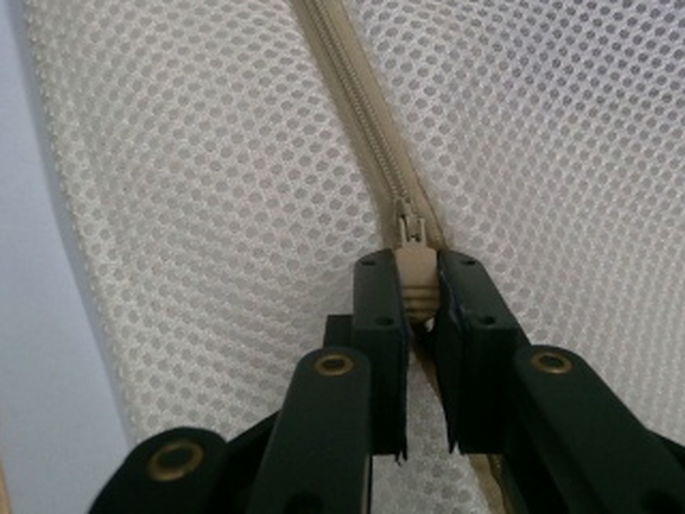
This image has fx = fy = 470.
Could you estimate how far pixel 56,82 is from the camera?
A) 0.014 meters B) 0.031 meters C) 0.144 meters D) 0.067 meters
C) 0.144 meters
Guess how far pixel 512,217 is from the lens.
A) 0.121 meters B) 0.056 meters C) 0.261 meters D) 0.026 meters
A) 0.121 meters
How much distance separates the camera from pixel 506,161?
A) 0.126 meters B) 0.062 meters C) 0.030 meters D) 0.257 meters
A) 0.126 meters
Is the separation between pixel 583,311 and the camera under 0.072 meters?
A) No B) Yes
A) No
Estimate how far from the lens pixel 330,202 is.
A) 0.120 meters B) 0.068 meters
A) 0.120 meters
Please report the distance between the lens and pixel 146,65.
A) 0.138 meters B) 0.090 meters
A) 0.138 meters
